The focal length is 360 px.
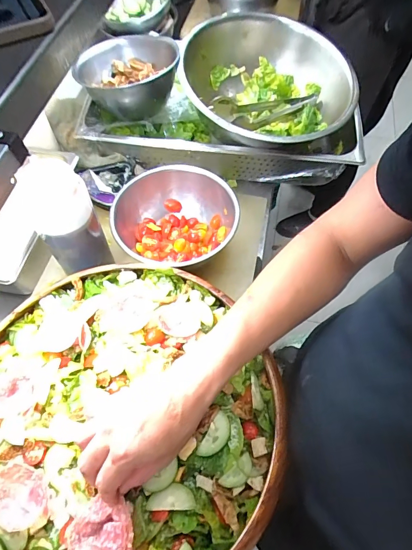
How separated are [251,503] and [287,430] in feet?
0.264

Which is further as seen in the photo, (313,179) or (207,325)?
(313,179)

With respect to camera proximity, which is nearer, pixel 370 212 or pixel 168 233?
pixel 370 212

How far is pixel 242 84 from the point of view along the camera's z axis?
79.5 centimetres

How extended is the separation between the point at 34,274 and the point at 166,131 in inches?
14.63

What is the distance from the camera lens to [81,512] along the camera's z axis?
1.124 feet

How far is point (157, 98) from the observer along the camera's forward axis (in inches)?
25.66

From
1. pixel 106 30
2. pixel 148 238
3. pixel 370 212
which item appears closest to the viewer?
pixel 370 212

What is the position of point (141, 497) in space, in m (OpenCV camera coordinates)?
(-0.064, 0.220, 0.354)

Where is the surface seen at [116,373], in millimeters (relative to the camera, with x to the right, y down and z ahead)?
(-103, 114, 411)

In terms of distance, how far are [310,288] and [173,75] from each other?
1.538ft

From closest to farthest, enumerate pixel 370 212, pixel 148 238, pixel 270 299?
pixel 370 212
pixel 270 299
pixel 148 238

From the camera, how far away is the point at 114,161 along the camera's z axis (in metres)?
0.701

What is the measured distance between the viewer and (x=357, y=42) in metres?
0.969

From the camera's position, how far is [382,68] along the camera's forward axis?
3.495ft

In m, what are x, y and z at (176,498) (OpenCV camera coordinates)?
(-0.029, 0.217, 0.347)

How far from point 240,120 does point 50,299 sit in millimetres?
459

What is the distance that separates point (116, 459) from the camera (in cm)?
29.8

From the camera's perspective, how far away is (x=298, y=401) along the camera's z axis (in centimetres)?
37.2

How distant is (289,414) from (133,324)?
211 mm

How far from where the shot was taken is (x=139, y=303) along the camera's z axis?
47.1 centimetres

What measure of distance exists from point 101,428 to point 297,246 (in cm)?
28.6

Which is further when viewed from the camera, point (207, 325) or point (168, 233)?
point (168, 233)
